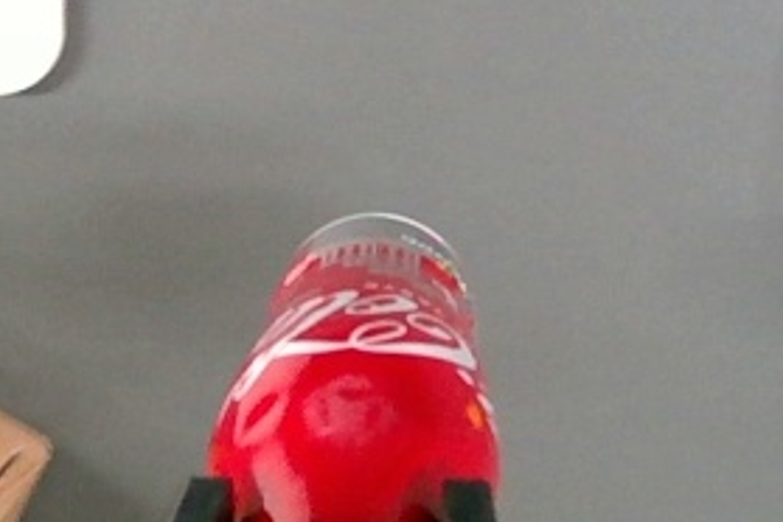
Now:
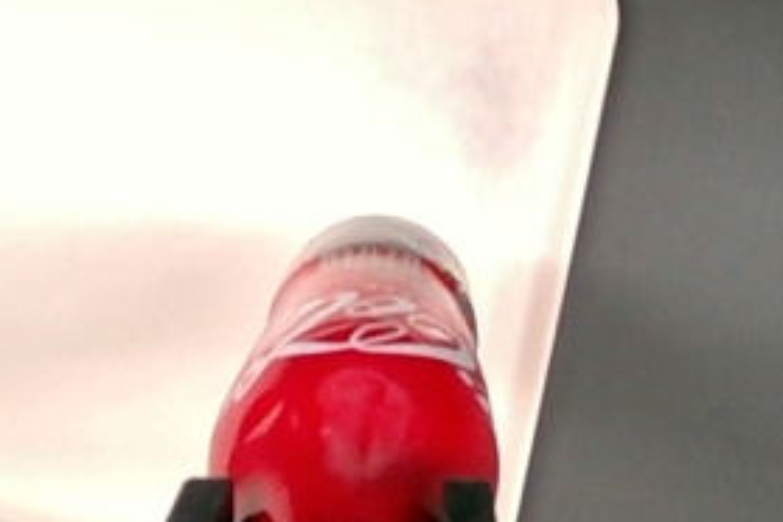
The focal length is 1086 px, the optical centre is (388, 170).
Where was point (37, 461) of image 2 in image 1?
out of view
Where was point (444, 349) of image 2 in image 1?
moved
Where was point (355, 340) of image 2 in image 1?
moved
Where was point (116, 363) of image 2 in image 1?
out of view
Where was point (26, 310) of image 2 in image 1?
out of view
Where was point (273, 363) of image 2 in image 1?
moved
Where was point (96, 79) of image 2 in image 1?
out of view
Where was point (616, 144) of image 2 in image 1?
out of view
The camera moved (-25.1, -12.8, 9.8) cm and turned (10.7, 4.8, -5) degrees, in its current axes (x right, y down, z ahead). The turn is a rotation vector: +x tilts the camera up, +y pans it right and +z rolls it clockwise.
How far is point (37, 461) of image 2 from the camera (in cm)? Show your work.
In image 1: out of view, so can't triangulate
Depth by eye ≈ 42.3 cm
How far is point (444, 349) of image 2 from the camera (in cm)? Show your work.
In image 1: it moved, so can't triangulate
Depth by eye ≈ 17.2 cm
